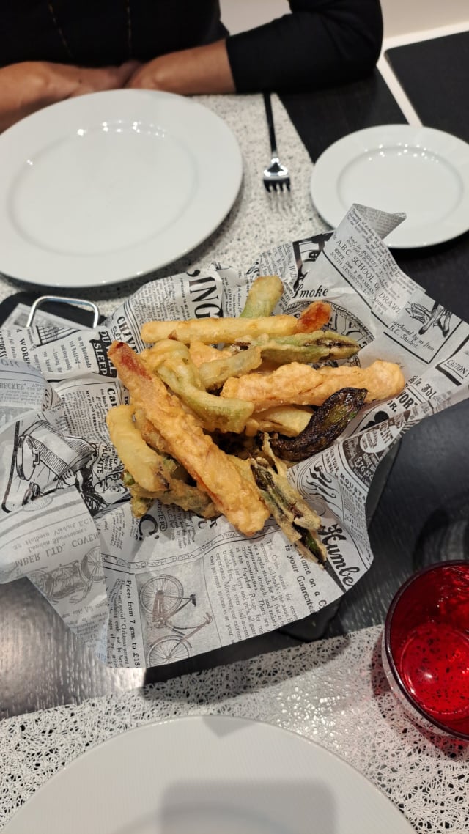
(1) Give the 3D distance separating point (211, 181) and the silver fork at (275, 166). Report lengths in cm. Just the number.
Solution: 9.2
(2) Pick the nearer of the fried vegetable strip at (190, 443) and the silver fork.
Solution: fried vegetable strip
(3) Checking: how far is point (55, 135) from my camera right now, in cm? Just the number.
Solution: 93.9
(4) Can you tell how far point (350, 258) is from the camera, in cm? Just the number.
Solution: 60.4
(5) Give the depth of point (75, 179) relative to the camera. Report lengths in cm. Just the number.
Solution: 89.7
